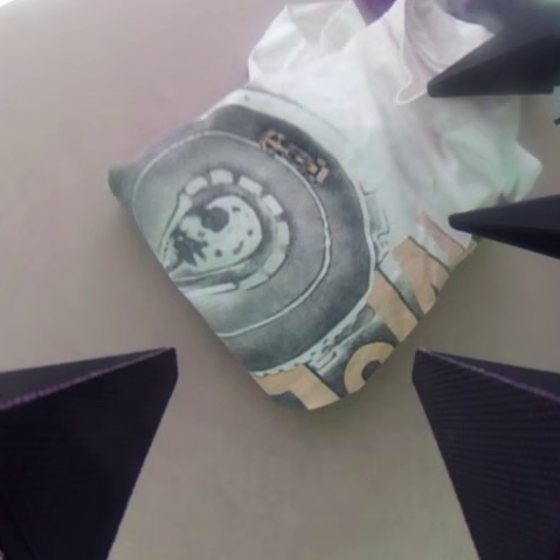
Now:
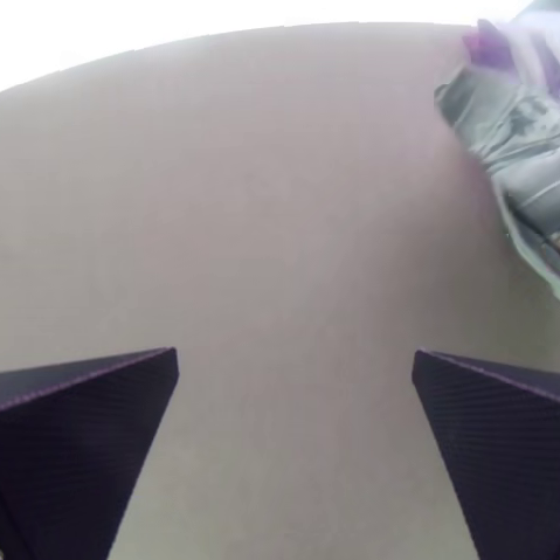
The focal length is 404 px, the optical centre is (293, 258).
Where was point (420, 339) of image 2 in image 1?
hidden
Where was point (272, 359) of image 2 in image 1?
hidden
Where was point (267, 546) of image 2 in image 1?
out of view
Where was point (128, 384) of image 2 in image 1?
on the gripper
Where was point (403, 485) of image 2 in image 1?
[327, 528]
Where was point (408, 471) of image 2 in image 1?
[328, 510]
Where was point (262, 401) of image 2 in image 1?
hidden
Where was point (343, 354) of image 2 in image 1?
[190, 395]
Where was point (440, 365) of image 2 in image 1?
on the gripper
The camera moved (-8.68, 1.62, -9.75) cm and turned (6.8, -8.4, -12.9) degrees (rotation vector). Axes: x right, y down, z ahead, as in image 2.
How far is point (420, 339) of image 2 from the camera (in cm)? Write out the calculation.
In image 1: hidden, so can't triangulate
Depth: about 34.4 cm
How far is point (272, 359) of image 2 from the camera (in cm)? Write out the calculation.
In image 1: hidden, so can't triangulate
Depth: about 29.2 cm
